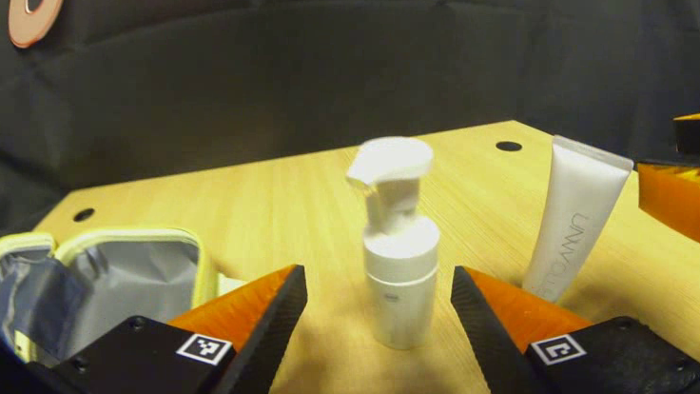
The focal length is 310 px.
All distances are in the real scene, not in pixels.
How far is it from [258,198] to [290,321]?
0.370 m

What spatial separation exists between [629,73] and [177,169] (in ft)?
3.265

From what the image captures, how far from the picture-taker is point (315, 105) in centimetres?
52.7

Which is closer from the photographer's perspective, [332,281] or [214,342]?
[214,342]

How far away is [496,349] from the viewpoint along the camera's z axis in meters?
0.084

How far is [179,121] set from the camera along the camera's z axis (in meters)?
0.484

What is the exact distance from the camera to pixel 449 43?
48.8 cm

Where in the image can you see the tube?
(574, 225)

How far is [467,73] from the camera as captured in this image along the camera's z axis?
53.8 cm

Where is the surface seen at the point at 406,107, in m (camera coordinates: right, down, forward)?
(0.112, -0.202, 0.573)

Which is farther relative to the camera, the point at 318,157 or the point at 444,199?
the point at 318,157

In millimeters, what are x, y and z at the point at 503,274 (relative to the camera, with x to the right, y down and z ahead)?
(149, 94, 269)

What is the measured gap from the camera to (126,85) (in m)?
0.403

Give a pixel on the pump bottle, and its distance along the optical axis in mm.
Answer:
[398, 248], 150 mm

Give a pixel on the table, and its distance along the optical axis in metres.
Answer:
[303, 201], 0.449 metres

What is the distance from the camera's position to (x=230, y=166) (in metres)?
0.574

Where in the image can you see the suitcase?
(94, 277)

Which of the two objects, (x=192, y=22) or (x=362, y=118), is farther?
(x=362, y=118)

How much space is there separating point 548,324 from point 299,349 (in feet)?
0.699

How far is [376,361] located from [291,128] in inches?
18.24

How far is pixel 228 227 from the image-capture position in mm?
408
